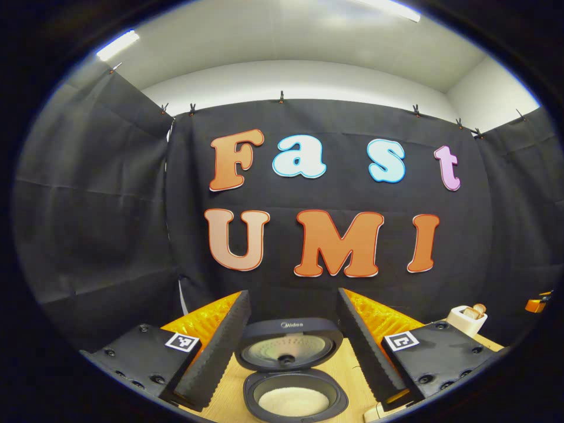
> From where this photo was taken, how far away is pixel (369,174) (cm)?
It's about 73.5 centimetres away.
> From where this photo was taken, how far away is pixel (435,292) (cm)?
It's about 58.8 centimetres away.
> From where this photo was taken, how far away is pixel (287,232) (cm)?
It's about 76.3 centimetres away.
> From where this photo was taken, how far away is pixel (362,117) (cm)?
It's about 77.0 centimetres away.
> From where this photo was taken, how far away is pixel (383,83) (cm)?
It's about 89.6 centimetres away.
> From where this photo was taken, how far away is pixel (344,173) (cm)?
It's about 75.8 centimetres away.
